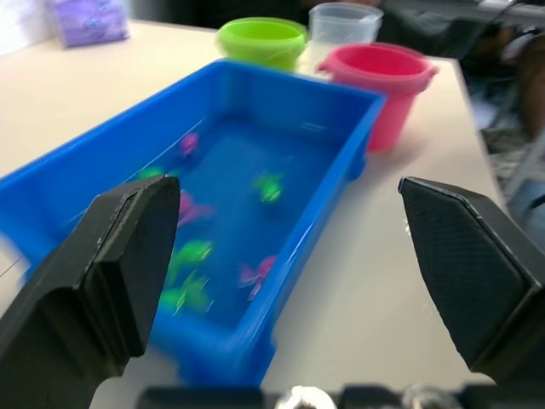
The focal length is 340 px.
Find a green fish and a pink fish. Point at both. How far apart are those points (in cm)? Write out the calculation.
Green fish: at (269, 187), depth ≈ 30.3 cm
Pink fish: at (250, 277), depth ≈ 22.7 cm
Difference across the image ≈ 6.6 cm
Depth difference = 30.3 − 22.7 = 7.6 cm
Distance = √(difference across the image² + depth difference²) = √(6.6² + 7.6²) = 10.1 cm
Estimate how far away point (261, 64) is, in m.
0.393
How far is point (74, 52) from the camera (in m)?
0.609
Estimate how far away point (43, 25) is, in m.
0.638
